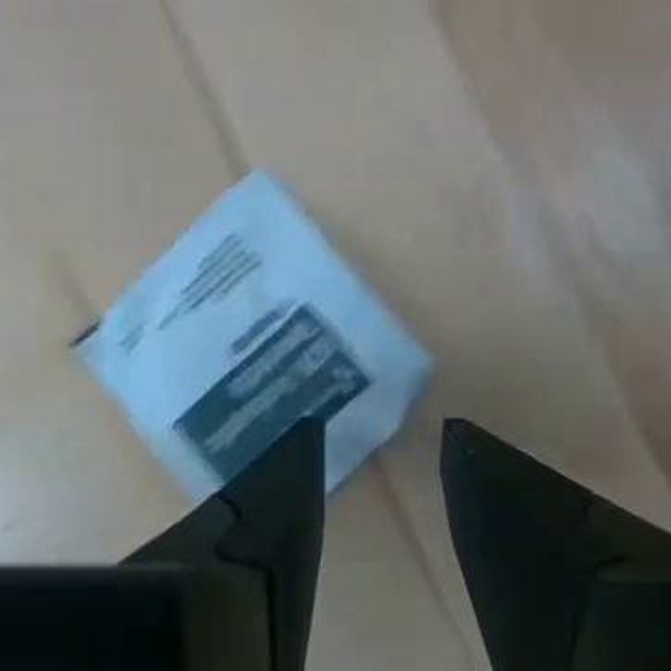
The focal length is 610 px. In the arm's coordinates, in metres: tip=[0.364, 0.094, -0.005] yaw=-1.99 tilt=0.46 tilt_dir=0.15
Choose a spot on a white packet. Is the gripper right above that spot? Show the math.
White packet: at (246, 345)
Where the gripper would land: (391, 442)
Gap right in the image ≈ -0.029 m
Gap up in the image ≈ 0.018 m
Image right, in the arm's axes = (cos(yaw), sin(yaw)) = (cos(-1.99), sin(-1.99)) = (-0.407, -0.913)
Image up, in the arm's axes = (-sin(yaw), cos(yaw)) = (0.913, -0.407)
Move = gap right · image right + gap up · image up = -0.029 · (-0.407, -0.913) + 0.018 · (0.913, -0.407) = (0.028, 0.019) m
New position = tip + move = (0.364, 0.094) + (0.028, 0.019) = (0.392, 0.113) m
Length of the move = √(0.028² + 0.019²) = 0.034 m
Lined up (within 0.02 m)? 0.034 ≥ 0.02, so no
